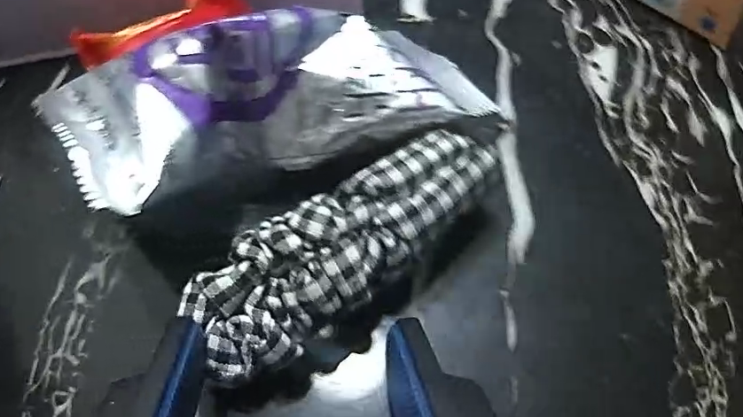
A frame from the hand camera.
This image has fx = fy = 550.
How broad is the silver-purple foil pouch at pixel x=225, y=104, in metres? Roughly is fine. 0.04 m
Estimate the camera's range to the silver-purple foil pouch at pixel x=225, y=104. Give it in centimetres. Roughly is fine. 14 cm
